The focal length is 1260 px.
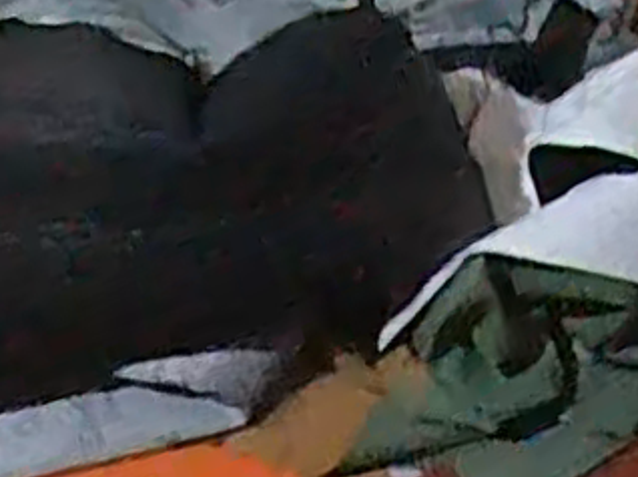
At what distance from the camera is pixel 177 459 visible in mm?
864

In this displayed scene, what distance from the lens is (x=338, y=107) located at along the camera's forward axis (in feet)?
2.698

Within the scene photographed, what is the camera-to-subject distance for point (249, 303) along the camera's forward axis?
2.793 feet

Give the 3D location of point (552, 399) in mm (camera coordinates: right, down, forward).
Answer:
(159, 110, 841)

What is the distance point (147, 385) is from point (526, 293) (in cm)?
26.4

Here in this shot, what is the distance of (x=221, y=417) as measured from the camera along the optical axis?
865mm

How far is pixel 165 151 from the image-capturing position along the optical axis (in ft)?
2.689

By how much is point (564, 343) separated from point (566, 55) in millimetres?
219

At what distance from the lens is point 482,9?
0.916 m

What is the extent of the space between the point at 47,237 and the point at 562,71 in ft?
1.240

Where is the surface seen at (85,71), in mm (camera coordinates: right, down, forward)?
(-144, -103, 806)

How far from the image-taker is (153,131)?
2.680ft

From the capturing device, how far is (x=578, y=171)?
807mm

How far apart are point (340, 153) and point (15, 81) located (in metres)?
0.207

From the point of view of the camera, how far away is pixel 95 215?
2.743 feet

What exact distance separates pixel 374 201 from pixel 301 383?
0.445ft

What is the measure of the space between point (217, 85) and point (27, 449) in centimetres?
28.3

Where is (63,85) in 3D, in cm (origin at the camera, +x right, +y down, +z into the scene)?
(-15.8, -9.5, 81.0)
